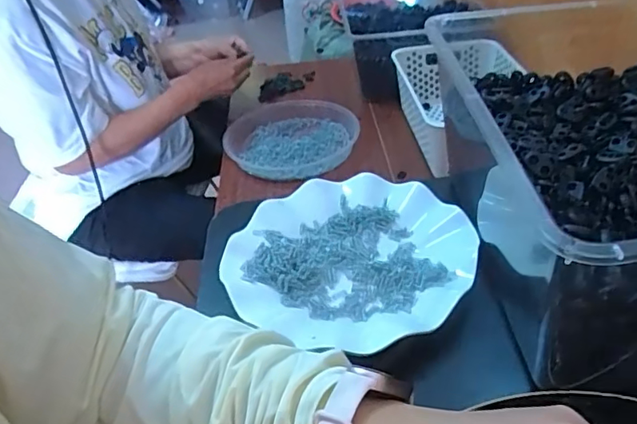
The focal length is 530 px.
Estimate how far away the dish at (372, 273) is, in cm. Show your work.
Edges: (218, 267), (477, 267)
True span ≈ 20.1 cm
Span in the image = 477 − 218 = 259 px
Distance = focal length × true span / span in the image = 530 × 20.1 / 259 = 41.1 cm
